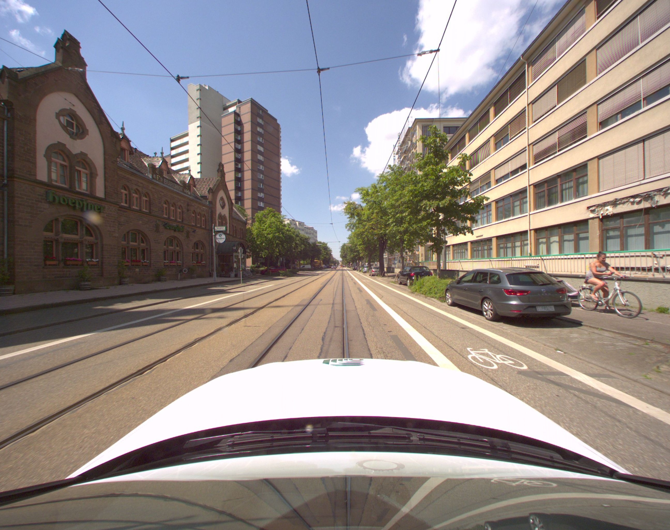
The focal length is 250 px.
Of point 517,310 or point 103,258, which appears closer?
point 517,310

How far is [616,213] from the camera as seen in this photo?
16620 mm

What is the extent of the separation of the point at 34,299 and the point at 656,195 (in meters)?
31.2

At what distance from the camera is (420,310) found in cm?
842

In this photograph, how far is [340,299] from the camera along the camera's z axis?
11.4 m

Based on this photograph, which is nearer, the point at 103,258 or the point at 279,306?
the point at 279,306

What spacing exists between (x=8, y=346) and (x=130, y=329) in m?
1.93

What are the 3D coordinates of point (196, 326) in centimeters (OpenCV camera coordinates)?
(-366, 160, 642)

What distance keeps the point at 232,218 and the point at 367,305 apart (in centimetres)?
3056

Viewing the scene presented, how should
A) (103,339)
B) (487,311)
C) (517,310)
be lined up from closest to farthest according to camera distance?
(103,339) < (517,310) < (487,311)

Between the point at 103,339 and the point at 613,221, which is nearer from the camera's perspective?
the point at 103,339

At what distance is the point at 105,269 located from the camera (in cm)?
1546

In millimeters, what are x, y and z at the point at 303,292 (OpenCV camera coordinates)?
(-2115, 1638, 14619)

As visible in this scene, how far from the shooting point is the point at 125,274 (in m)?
17.1

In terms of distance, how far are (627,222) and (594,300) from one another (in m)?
14.6

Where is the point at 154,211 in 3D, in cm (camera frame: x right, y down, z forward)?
(-1483, -412, 2008)

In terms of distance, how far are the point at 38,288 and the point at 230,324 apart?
1275 centimetres

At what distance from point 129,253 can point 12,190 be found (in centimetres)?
707

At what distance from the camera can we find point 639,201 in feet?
49.5

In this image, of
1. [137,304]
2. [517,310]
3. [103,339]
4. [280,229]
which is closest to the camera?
[103,339]

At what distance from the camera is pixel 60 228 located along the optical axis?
518 inches

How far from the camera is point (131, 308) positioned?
995cm

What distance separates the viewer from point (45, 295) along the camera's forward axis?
1116 centimetres
